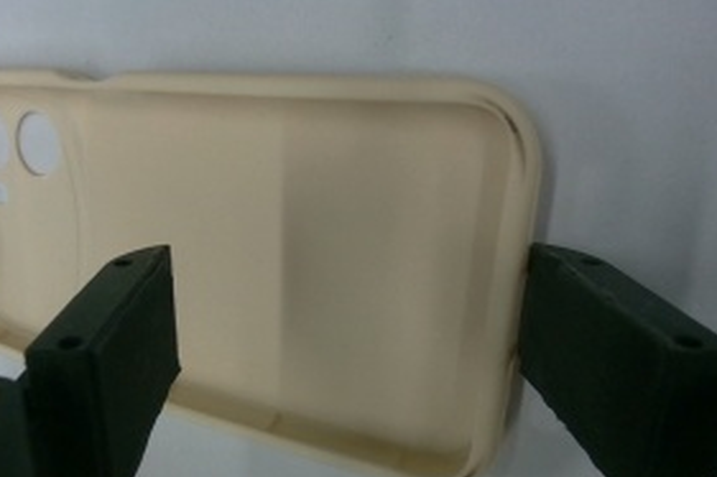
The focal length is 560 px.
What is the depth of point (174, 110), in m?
0.13
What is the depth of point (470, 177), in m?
0.10
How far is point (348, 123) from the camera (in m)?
0.11
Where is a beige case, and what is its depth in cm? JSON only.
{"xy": [332, 190], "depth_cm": 11.7}
